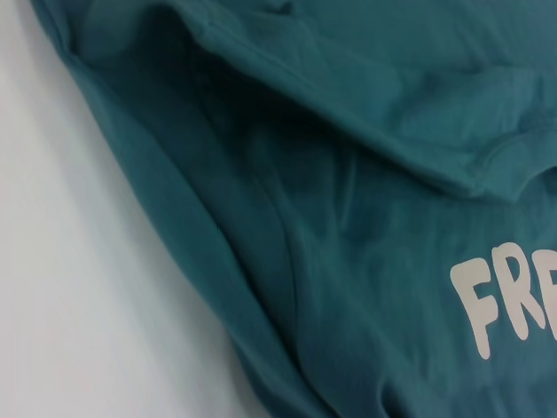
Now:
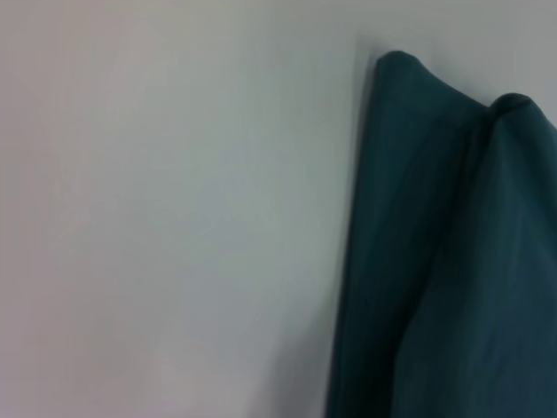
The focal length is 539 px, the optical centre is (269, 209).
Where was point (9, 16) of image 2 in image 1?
out of view
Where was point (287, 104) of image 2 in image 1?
out of view
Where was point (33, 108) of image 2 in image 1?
out of view
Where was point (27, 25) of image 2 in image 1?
out of view
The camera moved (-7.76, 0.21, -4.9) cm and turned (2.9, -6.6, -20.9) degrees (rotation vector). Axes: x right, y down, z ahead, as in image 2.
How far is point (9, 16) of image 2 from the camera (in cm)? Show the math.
Match in image 1: out of view, so can't triangulate
Depth by eye ≈ 17.1 cm
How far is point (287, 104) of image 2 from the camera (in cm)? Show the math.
Match in image 1: out of view, so can't triangulate
Depth by eye ≈ 22.4 cm
